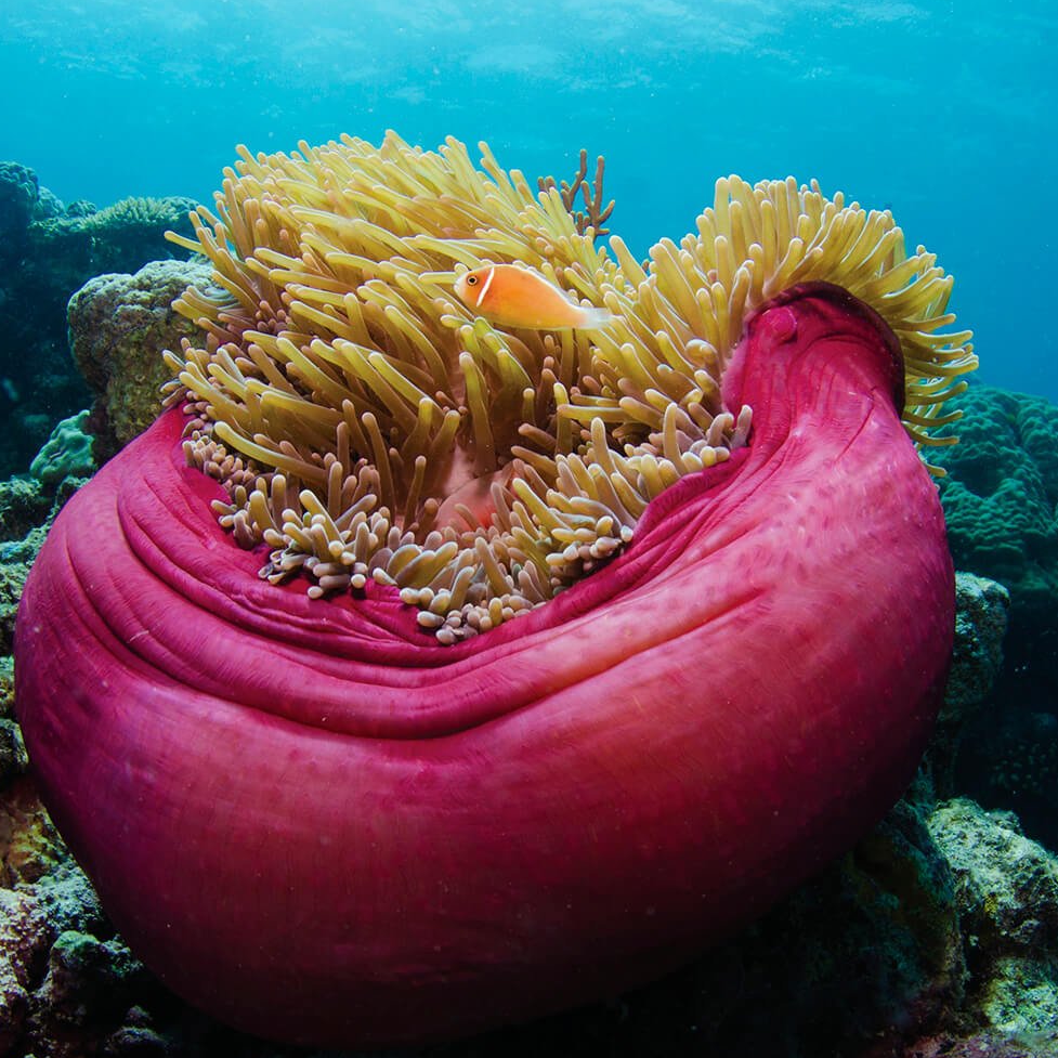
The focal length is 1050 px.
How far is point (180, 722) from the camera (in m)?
0.396
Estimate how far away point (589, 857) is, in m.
0.357
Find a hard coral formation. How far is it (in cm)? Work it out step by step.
Location: (128, 343)
Edges: (107, 449), (151, 261)
Apparent span = sqrt((151 - 107)^2 + (449 - 261)^2) = 193 px
Physical span ≈ 14.0 cm
Depth = focal length * physical span / apparent span = 1050 * 14.0 / 193 = 76.2 cm
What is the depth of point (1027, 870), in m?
0.591
